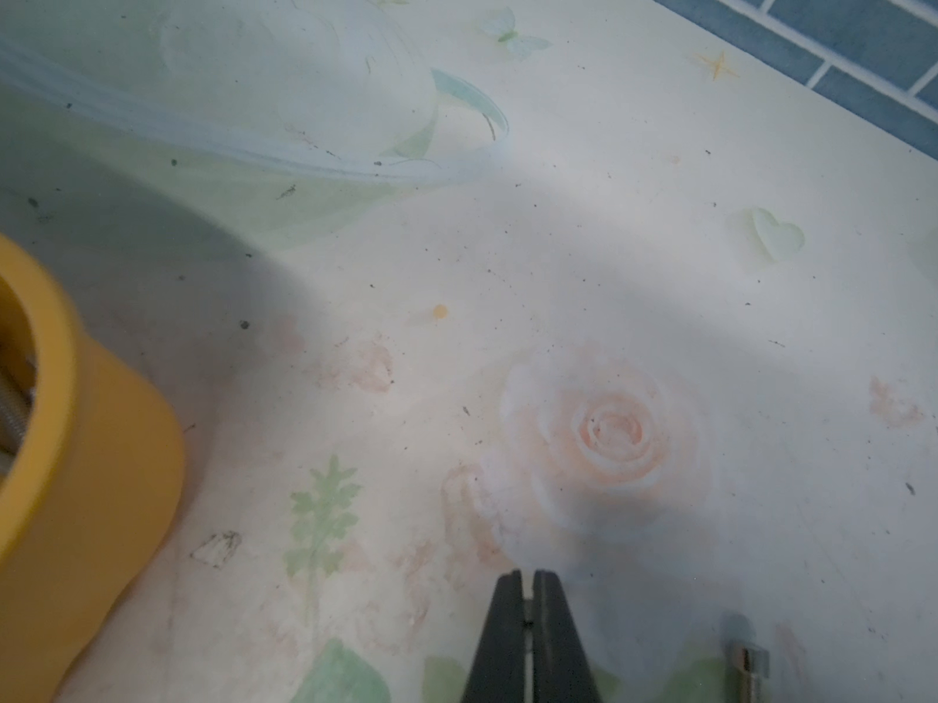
L/R of the shallow yellow-orange plastic storage box at 57,533 w.r.t. gripper: left
gripper lateral delta to the thin silver-grey metal screw at 749,657: right 3.1 in
remaining stroke from the fingertips to the thin silver-grey metal screw at 749,657: 0.7 in
depth to the shallow yellow-orange plastic storage box at 57,533: 3.0 in
